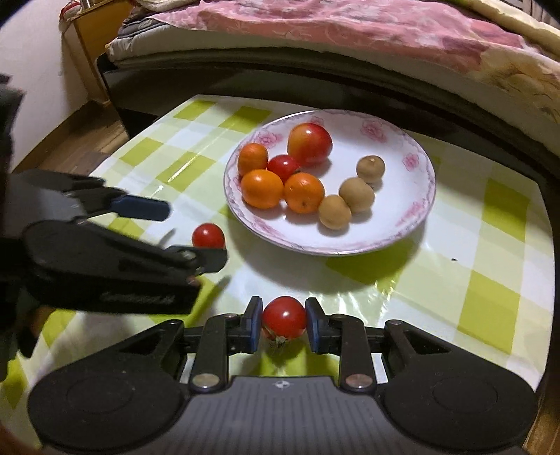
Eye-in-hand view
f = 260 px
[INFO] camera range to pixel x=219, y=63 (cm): 34.7
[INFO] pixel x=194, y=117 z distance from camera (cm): 35.7
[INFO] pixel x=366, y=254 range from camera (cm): 19.6
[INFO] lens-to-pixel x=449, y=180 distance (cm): 22.0
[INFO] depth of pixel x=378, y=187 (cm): 22.4
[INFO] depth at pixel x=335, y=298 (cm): 18.1
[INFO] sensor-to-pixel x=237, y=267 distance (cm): 20.7
